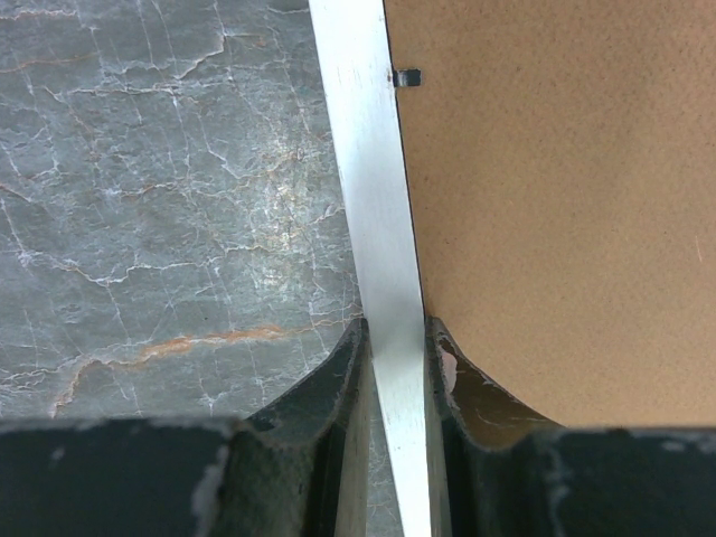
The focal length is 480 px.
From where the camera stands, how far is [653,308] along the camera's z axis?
0.152m

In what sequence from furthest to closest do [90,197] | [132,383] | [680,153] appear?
[132,383]
[90,197]
[680,153]

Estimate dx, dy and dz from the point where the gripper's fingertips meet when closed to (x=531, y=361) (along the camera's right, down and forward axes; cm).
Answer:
(4.8, 1.3, 1.4)

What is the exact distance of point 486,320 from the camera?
16.0 centimetres

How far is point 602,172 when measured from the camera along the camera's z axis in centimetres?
13.9

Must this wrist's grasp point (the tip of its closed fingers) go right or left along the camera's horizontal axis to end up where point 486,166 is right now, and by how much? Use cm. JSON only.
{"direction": "right", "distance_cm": 2.6}

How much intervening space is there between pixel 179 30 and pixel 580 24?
0.113 meters

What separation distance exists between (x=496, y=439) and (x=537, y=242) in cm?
9.7

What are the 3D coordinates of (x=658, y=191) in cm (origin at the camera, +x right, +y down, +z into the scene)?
(9.2, -2.3, 13.9)

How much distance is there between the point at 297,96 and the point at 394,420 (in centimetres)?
11.7

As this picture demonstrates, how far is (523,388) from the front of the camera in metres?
0.167

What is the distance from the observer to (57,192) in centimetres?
16.4

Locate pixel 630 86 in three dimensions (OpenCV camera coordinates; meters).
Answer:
(0.077, -0.052, 0.130)

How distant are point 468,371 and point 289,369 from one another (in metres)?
0.097

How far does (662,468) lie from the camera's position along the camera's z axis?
0.030 m

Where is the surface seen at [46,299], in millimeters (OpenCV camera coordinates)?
(-107, 11, 177)

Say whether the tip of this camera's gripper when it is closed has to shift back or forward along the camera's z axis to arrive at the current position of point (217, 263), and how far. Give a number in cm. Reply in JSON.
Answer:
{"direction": "forward", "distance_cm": 2.0}

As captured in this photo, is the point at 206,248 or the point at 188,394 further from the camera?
the point at 188,394

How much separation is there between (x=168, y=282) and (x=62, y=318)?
4.1 cm

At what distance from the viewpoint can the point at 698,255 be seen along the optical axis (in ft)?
0.474

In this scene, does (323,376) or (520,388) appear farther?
(520,388)

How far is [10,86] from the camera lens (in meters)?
0.153

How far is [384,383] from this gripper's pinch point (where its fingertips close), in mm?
34

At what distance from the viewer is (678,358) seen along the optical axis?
0.158 meters

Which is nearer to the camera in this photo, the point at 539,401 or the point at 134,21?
the point at 134,21

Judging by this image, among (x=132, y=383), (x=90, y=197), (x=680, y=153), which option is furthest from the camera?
(x=132, y=383)

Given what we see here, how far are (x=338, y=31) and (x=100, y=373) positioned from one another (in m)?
0.146
